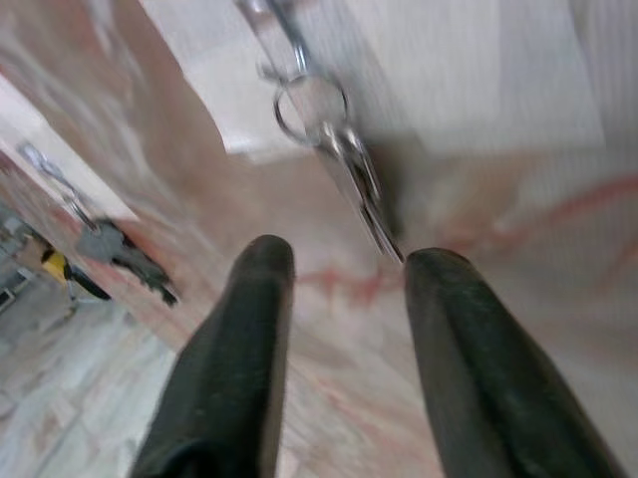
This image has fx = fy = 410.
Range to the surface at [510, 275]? Approximately 0.106 meters
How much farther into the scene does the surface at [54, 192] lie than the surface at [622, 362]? Approximately 0.162 meters
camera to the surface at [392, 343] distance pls Approximately 0.170 meters
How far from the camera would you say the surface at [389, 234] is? Approximately 0.119 meters
